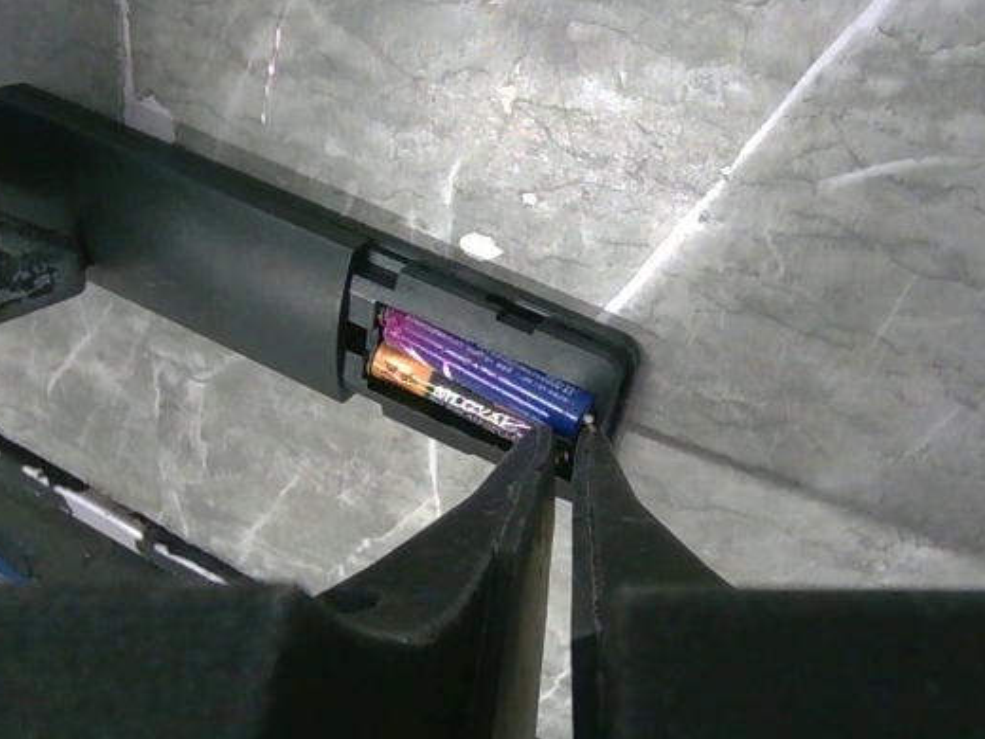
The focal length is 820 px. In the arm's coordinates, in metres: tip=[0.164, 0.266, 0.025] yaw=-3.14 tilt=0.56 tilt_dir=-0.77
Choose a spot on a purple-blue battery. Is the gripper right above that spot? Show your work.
Purple-blue battery: pixel (542, 396)
Going straight down, the gripper lands at: (596, 404)
Error right in the picture ≈ -0.007 m
Error up in the picture ≈ 0.005 m
Picture right, in the arm's axes = (cos(yaw), sin(yaw)) = (cos(-3.14), sin(-3.14)) = (-1.000, -0.002)
Picture up, in the arm's axes = (-sin(yaw), cos(yaw)) = (0.002, -1.000)
Move = error right * picture right + error up * picture up = -0.007 * (-1.000, -0.002) + 0.005 * (0.002, -1.000) = (0.007, -0.005) m
Target = tip + move = (0.164, 0.266) + (0.007, -0.005) = (0.171, 0.261) m
Distance to move = sqrt(0.007^2 + (-0.005)^2) = 0.009 m
Lined up (within 0.02 m)? 0.009 < 0.02, so yes
